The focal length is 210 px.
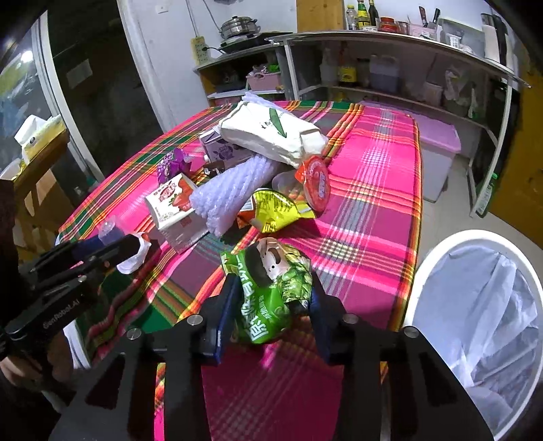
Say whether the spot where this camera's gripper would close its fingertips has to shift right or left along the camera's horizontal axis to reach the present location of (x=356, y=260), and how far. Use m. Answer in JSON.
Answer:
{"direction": "right", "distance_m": 0.061}

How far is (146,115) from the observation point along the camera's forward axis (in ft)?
7.768

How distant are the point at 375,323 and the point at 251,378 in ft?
0.267

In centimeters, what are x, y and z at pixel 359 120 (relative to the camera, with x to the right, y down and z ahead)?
(15.0, -18.1, 29.6)

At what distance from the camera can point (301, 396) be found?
8.7 cm

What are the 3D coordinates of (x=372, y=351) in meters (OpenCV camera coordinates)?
(0.035, 0.042, 0.056)

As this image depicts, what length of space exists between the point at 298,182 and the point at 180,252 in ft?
0.390

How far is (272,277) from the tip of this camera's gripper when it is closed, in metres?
0.022

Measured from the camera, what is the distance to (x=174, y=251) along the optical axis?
7.11 inches

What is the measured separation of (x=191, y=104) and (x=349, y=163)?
1417 mm

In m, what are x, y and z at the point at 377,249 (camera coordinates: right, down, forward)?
(0.080, 0.016, 0.140)

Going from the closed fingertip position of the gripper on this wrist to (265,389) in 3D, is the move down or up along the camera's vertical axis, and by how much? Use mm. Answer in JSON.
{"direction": "down", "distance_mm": 56}

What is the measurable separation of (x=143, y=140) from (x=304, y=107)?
3094mm

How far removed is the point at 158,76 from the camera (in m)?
0.934

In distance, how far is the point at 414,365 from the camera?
0.152 feet

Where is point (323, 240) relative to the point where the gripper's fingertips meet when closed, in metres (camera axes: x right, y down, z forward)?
(0.040, -0.027, 0.027)

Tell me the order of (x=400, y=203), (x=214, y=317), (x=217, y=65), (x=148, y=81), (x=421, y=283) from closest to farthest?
(x=214, y=317), (x=421, y=283), (x=400, y=203), (x=148, y=81), (x=217, y=65)

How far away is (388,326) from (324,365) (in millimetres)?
46

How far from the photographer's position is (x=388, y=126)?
0.890 feet

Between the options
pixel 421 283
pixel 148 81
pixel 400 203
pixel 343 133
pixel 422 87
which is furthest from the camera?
pixel 148 81

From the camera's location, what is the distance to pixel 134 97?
209.0 centimetres

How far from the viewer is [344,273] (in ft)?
0.440

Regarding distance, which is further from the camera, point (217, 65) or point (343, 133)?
point (217, 65)

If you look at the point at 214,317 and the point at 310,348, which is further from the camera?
the point at 310,348

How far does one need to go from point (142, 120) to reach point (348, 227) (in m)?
3.332

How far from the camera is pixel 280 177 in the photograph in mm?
179
